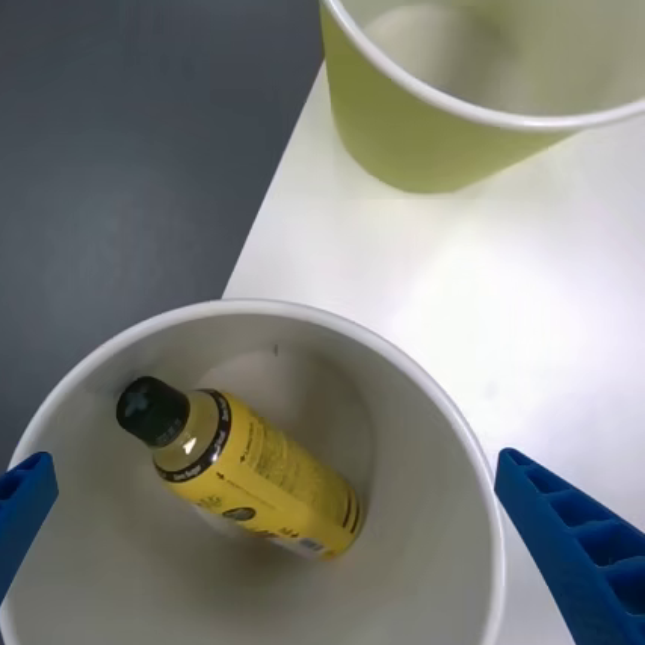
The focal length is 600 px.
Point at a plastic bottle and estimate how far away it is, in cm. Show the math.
Location: (254, 470)
Edge pixels: (206, 510), (269, 424)
Size in pixels = √((269 - 206)² + (510 - 424)²) = 107 px
Real size ≈ 5.8 cm
Distance from the camera = focal length · real size / size in pixels = 600 · 5.8 / 107 = 32.5 cm
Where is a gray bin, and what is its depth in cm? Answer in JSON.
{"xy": [147, 629], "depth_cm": 30.9}
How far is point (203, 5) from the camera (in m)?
0.494
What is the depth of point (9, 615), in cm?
23.5
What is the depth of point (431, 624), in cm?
27.0
